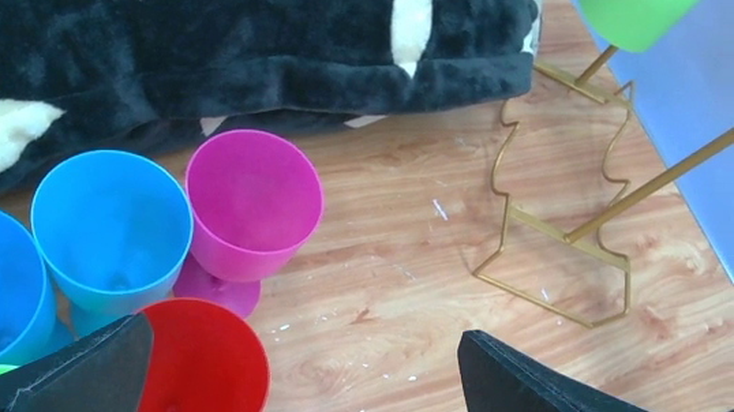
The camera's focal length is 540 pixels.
Q1. From the fingertips, how far forward (along the gripper axis) is the pillow at (14, 56)? Reply in plain English.
A1. 0.202 m along the approach axis.

Q2. What is the lateral distance, with direction, from the gripper tips to the pillow at (14, 56)? Reply in plain English.
A2. It comes to 0.171 m to the left.

Q3. Which way must you shift to be aligned with the red cup at (208, 379): left or right? Reply in plain English.
A3. Hmm, left.

Q4. Give the depth of the red cup at (208, 379) relative to the camera. Reply in plain English.
A4. Somewhere near 0.333 m.

